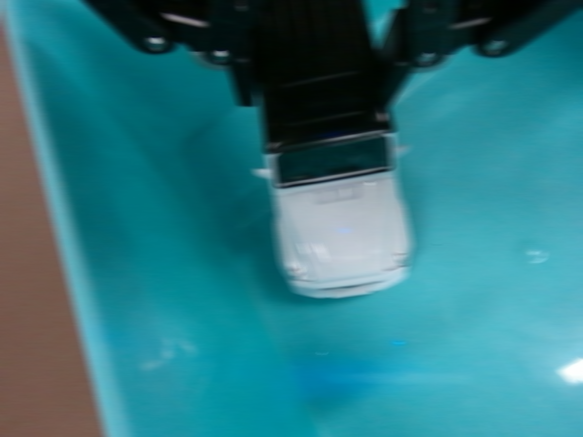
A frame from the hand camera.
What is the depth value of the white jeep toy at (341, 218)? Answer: 0.131 m.
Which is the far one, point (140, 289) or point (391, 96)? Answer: Point (391, 96).
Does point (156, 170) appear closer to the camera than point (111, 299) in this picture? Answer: No.
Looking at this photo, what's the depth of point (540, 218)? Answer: 0.150 m.
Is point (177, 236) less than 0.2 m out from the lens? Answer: Yes.
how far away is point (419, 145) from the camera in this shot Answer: 0.176 m.
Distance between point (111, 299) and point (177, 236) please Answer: 0.053 m.
